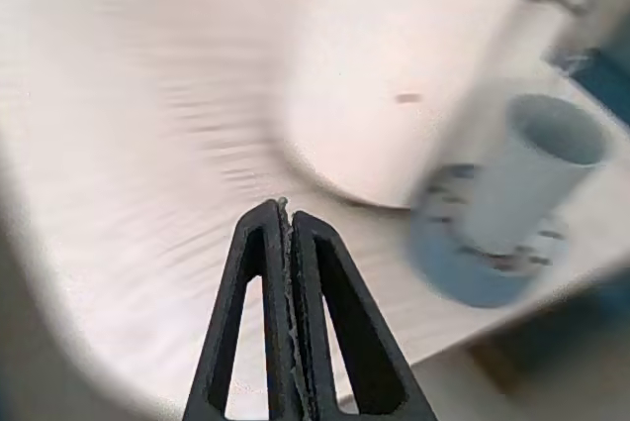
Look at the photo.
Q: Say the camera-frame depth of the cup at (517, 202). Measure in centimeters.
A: 49.7 centimeters
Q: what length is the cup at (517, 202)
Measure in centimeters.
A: 13.0 centimeters
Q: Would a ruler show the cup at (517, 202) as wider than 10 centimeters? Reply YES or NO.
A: NO
